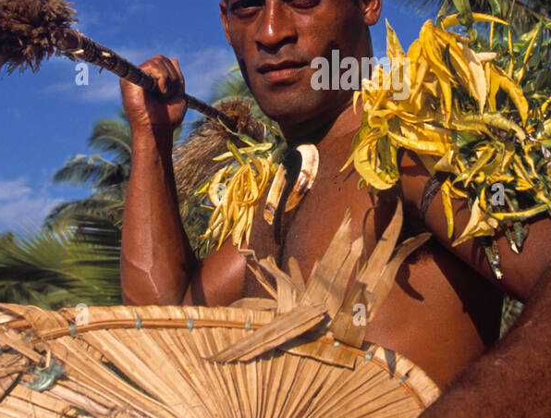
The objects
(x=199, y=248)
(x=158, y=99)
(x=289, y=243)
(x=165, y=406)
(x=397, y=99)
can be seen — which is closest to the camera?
(x=165, y=406)

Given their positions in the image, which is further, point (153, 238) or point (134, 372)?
point (153, 238)

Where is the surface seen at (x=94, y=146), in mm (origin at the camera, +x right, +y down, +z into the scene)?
(-5773, -2037, 28839)

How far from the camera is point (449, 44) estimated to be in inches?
66.2

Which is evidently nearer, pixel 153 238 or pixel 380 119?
pixel 380 119

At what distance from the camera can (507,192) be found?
155cm

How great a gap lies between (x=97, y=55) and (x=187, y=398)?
119 cm

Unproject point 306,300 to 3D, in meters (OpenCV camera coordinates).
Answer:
(0.05, 0.15, 1.52)

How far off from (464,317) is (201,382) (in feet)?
2.09

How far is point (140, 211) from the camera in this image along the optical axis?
2.60 m

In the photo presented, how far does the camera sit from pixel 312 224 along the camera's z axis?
2.14 m

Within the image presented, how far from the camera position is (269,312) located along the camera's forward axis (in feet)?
5.15

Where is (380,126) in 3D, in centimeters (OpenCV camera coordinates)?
(21, -16, 171)

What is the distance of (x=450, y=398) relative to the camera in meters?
1.19

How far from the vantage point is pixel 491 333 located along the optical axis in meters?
1.91

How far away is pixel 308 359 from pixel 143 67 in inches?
57.7

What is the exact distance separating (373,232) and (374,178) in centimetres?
15

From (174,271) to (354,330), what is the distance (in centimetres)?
116

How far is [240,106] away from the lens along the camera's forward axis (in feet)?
13.1

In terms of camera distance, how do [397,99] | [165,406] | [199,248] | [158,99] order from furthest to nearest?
[199,248] → [158,99] → [397,99] → [165,406]

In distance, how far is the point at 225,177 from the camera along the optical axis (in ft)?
9.64

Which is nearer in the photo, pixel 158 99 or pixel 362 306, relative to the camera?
pixel 362 306

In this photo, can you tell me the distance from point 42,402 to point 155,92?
140 cm
